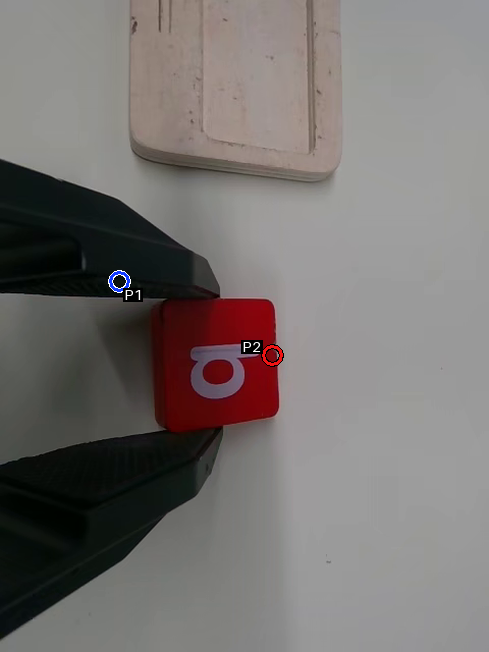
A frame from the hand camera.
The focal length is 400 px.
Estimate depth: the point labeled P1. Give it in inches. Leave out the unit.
2.5

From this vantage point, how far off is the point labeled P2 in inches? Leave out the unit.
3.9

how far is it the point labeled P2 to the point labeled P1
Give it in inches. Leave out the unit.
1.8

